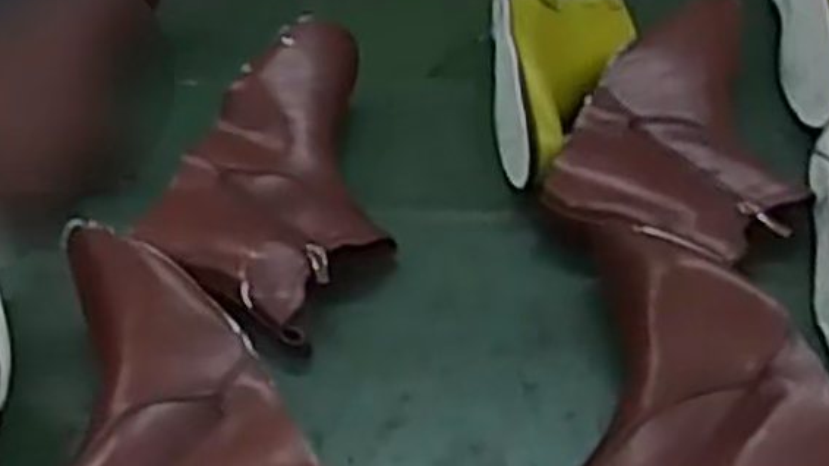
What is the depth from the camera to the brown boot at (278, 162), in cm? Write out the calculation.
Edge pixels: (351, 32), (179, 264)
True size across the view ≈ 20.8 cm
Size in pixels = √((351 − 179)² + (264 − 32)²) = 289 px
Focal length ≈ 1110 px
Distance = focal length × true size / size in pixels = 1110 × 20.8 / 289 = 79.9 cm
